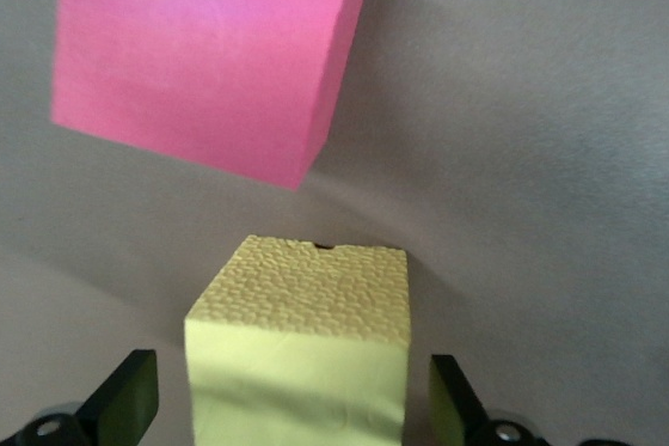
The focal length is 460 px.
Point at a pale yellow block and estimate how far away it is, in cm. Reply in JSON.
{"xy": [299, 328], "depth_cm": 11.9}
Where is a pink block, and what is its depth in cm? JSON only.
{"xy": [206, 29], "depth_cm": 9.3}
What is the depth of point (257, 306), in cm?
12.8
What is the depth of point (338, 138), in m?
0.159
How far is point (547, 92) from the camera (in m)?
0.146
